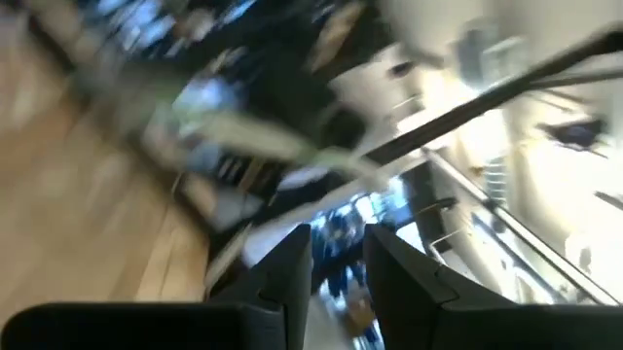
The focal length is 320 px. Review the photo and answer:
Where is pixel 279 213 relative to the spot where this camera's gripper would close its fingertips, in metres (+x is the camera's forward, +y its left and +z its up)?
(0.598, 0.085, -0.060)

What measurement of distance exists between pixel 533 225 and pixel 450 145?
119.2 centimetres

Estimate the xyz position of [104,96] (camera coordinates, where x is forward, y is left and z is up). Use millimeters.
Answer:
(559, 373, 146)

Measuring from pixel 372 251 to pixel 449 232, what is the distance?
500.7 centimetres

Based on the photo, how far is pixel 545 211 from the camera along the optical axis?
2.799 m

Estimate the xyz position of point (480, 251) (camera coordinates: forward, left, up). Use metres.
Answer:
(4.126, -2.196, -0.966)

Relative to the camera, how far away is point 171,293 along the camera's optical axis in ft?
1.689

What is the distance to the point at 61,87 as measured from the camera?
0.500 m

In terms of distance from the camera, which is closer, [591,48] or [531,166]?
[591,48]

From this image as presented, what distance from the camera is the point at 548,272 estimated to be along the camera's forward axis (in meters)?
2.873

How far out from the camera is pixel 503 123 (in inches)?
115.69

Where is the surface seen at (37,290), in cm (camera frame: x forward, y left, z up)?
(31.9, 28.2, -11.5)

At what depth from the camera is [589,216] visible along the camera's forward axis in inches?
95.21

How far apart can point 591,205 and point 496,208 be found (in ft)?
2.249

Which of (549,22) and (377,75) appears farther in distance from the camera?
(377,75)

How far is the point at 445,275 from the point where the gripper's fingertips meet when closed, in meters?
0.045

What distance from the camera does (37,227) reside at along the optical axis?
35.1 cm

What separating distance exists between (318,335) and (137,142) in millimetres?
4129

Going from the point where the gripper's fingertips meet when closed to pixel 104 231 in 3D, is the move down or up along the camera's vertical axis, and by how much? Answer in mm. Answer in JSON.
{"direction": "down", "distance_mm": 57}

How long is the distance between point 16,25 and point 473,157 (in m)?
3.621

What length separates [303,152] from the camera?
0.186 metres

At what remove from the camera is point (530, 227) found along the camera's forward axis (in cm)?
302.2

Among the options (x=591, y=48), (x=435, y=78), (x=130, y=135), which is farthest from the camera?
(x=435, y=78)

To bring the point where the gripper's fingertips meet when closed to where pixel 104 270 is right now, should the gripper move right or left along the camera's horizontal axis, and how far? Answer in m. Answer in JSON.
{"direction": "left", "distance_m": 0.284}

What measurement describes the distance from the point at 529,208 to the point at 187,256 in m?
3.302

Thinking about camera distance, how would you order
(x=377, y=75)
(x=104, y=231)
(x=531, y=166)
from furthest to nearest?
(x=377, y=75)
(x=531, y=166)
(x=104, y=231)
